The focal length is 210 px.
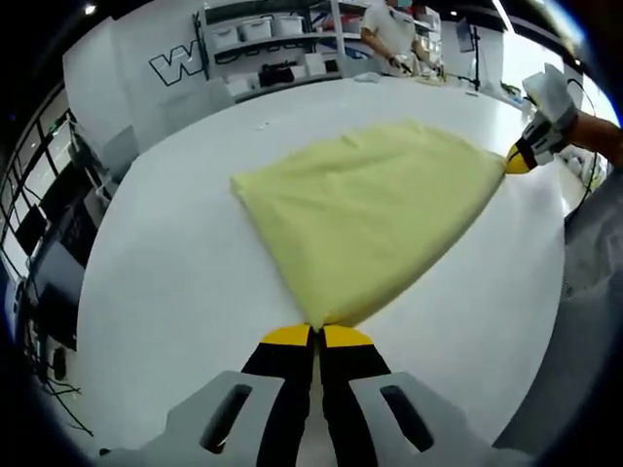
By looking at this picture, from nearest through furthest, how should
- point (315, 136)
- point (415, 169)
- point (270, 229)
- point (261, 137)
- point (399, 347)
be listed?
point (399, 347) < point (270, 229) < point (415, 169) < point (315, 136) < point (261, 137)

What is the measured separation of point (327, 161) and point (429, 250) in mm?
155

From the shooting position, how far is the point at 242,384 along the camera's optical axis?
0.054 meters

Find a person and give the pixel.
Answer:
(389, 29)

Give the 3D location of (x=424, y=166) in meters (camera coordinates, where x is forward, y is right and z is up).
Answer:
(0.219, 0.133, 0.081)

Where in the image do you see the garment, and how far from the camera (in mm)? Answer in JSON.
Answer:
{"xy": [375, 214], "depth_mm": 174}

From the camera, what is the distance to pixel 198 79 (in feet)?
5.202

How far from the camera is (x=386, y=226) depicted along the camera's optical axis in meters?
0.164

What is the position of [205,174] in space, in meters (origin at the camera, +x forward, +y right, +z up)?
(0.295, -0.180, 0.096)

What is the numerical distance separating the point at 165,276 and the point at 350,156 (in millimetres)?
251

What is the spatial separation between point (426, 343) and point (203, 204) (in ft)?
0.890

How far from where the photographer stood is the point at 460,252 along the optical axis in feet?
0.461

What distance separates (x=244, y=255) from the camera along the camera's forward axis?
0.558 feet

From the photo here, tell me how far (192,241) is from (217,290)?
0.253 feet

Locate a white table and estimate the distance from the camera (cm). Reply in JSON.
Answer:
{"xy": [175, 282], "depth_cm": 15.9}

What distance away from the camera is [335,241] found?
159mm

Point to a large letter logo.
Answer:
(180,63)

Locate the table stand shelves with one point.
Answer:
(282,49)

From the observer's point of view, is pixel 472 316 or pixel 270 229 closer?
pixel 472 316

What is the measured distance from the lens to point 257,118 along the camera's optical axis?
0.491 metres

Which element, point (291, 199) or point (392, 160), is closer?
point (291, 199)

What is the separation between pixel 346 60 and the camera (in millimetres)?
1008
